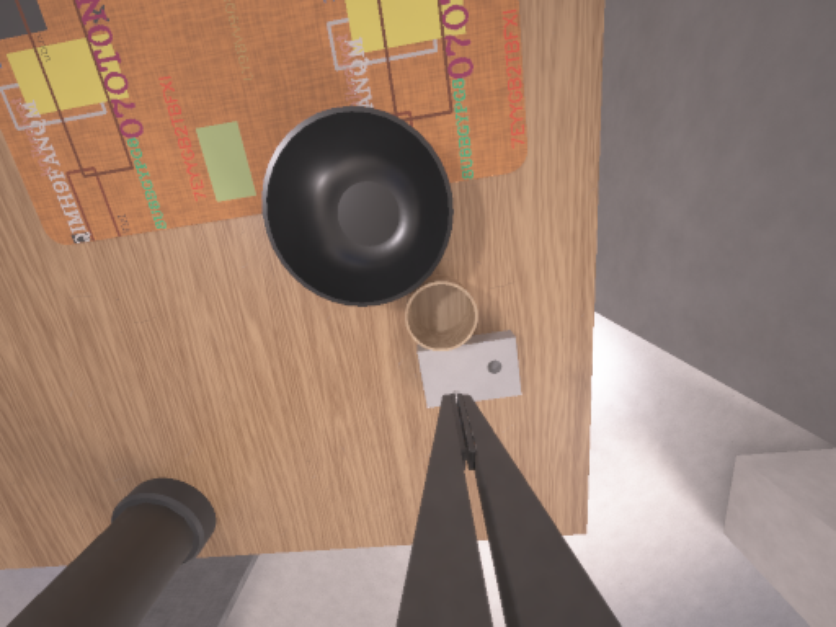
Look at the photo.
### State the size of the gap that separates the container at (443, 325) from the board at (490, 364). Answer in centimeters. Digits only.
0.7

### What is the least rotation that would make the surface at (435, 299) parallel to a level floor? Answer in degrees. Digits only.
0

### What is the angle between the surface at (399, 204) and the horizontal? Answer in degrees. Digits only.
4

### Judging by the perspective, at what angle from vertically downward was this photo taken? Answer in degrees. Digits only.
16

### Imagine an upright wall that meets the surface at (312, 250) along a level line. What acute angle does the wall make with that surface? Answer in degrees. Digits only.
36

